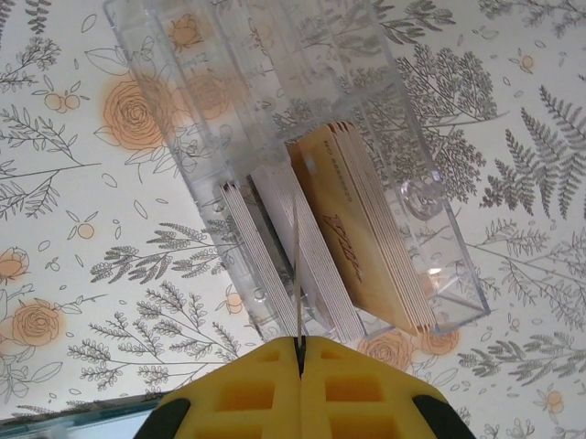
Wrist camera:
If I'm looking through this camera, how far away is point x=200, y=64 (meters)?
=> ~0.214 meters
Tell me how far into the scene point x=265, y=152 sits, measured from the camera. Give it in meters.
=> ~0.222 meters
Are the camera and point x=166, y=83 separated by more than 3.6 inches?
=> Yes
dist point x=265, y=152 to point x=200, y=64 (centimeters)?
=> ~6.5 centimeters
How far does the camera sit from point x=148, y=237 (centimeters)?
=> ~21.9 centimeters
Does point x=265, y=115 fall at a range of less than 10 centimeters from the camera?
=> No
